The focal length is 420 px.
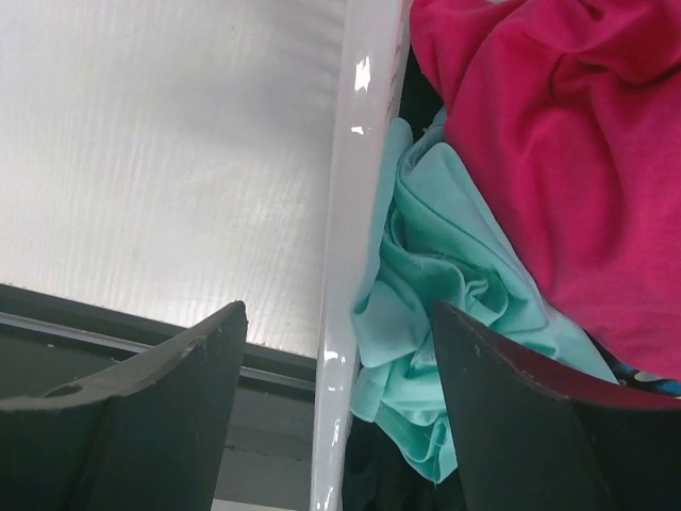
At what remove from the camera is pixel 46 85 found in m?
0.190

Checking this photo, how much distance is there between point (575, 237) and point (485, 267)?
0.037 metres

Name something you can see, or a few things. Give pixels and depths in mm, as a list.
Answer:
- teal t-shirt (426, 277): 158 mm
- magenta t-shirt (553, 160): 152 mm

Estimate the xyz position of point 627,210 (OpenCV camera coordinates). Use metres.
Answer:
(0.098, -0.018, 0.142)

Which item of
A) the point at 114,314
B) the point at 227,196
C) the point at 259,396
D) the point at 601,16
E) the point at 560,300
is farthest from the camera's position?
the point at 259,396

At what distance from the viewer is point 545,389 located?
7.2 cm

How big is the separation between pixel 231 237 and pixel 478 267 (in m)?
0.140

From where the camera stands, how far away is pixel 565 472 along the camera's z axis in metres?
0.063

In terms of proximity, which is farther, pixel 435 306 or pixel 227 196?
pixel 227 196

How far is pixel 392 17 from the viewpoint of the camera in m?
0.100

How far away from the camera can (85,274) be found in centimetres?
23.9

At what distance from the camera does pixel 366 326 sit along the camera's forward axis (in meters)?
0.141

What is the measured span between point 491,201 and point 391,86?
72 mm

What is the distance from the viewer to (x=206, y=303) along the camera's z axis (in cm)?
25.6

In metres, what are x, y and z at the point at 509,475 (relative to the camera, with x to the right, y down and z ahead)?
(0.034, 0.043, 0.083)

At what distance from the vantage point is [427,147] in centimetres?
17.1

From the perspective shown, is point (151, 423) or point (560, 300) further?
point (560, 300)

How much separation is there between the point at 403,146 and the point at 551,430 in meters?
0.132
